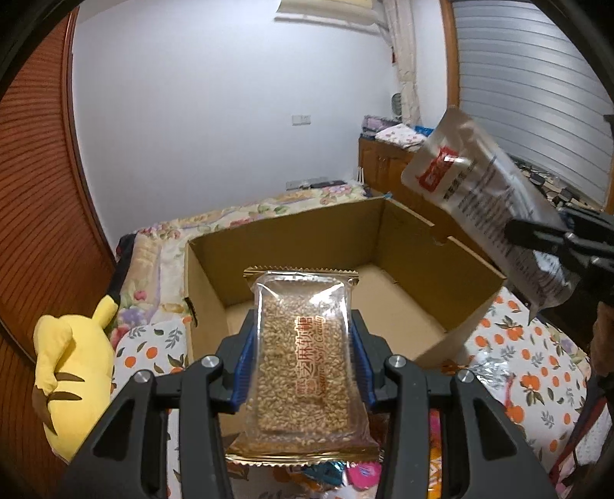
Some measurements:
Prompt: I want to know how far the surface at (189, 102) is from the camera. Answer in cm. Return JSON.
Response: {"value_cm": 140.5}

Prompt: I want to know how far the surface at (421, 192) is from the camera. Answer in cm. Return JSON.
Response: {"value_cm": 15.6}

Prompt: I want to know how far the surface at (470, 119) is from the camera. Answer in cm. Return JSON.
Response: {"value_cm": 12.0}

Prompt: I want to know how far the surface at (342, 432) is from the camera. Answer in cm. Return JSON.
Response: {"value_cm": 6.9}

